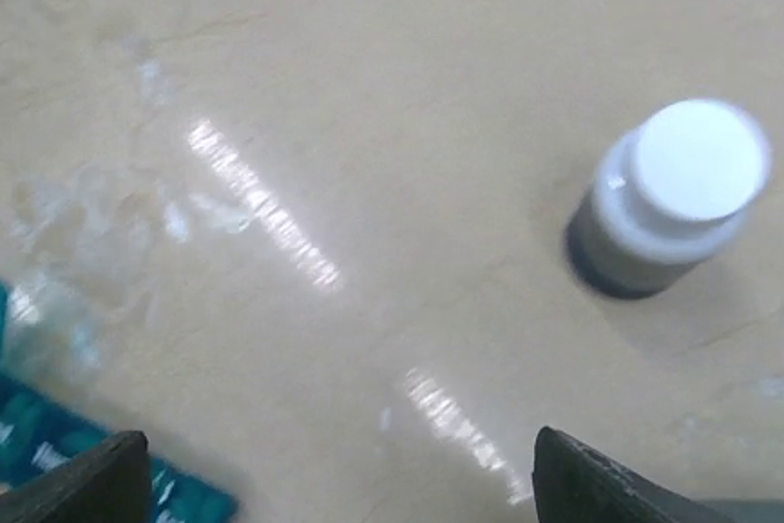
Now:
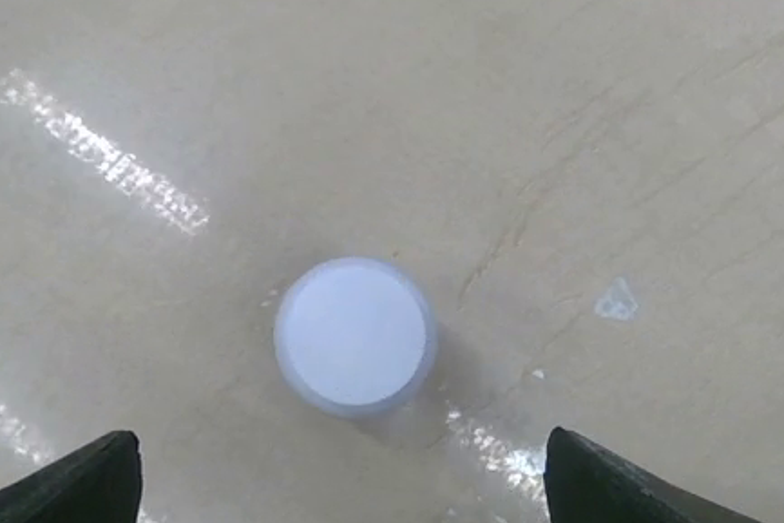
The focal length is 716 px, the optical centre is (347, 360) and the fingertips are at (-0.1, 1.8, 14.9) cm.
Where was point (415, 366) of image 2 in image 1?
[744, 199]
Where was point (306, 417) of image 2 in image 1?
[564, 302]
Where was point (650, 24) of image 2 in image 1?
out of view
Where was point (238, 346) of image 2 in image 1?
[514, 230]
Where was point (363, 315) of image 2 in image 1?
[704, 142]
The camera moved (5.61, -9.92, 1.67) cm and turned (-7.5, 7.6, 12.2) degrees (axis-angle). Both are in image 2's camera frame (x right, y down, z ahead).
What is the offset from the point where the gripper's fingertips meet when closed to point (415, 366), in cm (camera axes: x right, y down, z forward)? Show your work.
Same point in image 1: (744, 199)
Lens distortion: small
Without the rotation = (744, 199) rotated by (7.5, -7.6, -12.2) degrees = (592, 40)
Disparity in y = 40 - 366 = -326 px
Pixels from centre = 40 - 360 = -320 px
Depth = (focal length * move down - pixels from centre * move ahead) / disparity = (716 * (-9.92) - (-320) * 1.67) / (-326) = (-7102.72 - (-534.4)) / (-326) = -6568.32 / (-326) = 20.1 cm
Right of the camera = (x - centre x) * depth / focal length = (415 - 347) * 20.1 / 716 = 1.9 cm
Down from the camera = (y - centre y) * depth / focal length = (366 - 360) * 20.1 / 716 = 0.2 cm
From the fingertips = (right, down, depth) - fingertips = (1.9, 0.2, 20.1) - (-0.1, 1.8, 14.9) = (2.0, -1.6, 5.2) cm
Is that point where the fingertips would close? no
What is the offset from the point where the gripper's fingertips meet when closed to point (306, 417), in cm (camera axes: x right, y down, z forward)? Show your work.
Same point in image 1: (564, 302)
Lens distortion: small
Without the rotation = (564, 302) rotated by (7.5, -7.6, -12.2) degrees = (441, 175)
Disparity in y = 175 - 417 = -242 px
Pixels from centre = 175 - 360 = -185 px
Depth = (focal length * move down - pixels from centre * move ahead) / disparity = (716 * (-9.92) - (-185) * 1.67) / (-242) = (-7102.72 - (-308.95)) / (-242) = -6793.77 / (-242) = 28.1 cm
Right of the camera = (x - centre x) * depth / focal length = (306 - 347) * 28.1 / 716 = -1.6 cm
Down from the camera = (y - centre y) * depth / focal length = (417 - 360) * 28.1 / 716 = 2.2 cm
From the fingertips = (right, down, depth) - fingertips = (-1.6, 2.2, 28.1) - (-0.1, 1.8, 14.9) = (-1.5, 0.4, 13.2) cm
Is that point where the fingertips would close? no
